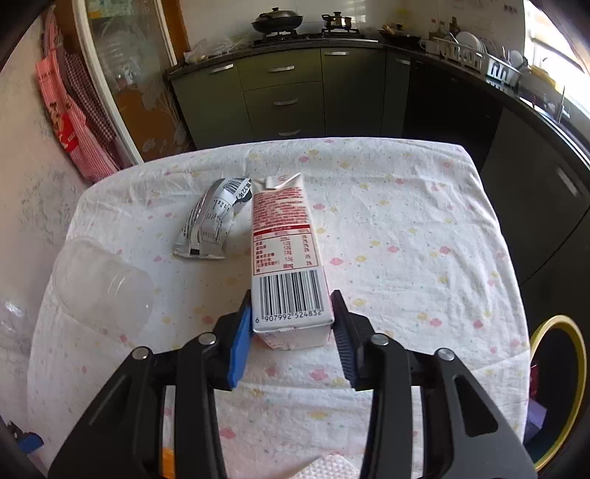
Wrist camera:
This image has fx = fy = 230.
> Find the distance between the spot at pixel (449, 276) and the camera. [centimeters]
about 15.2 centimeters
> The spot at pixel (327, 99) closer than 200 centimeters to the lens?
yep
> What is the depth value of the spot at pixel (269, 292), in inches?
about 4.3 inches
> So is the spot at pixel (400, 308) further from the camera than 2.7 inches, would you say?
yep
